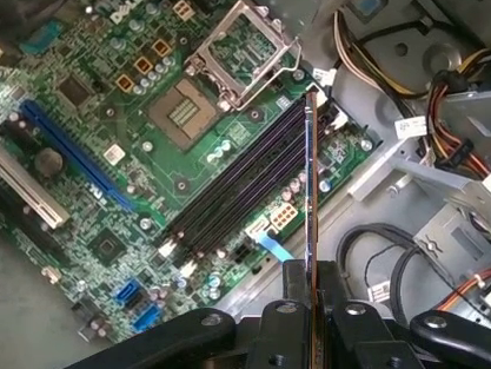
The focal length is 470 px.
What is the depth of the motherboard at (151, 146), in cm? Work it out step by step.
Physical span ≈ 25.0 cm
Opposite edges: (29, 258), (281, 29)
Span in the image = sqrt((281 - 29)^2 + (258 - 29)^2) = 341 px
Depth = focal length * physical span / span in the image = 470 * 25.0 / 341 = 34.5 cm
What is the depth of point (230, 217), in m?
0.340
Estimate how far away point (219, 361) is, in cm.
10.3
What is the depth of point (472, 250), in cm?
30.7
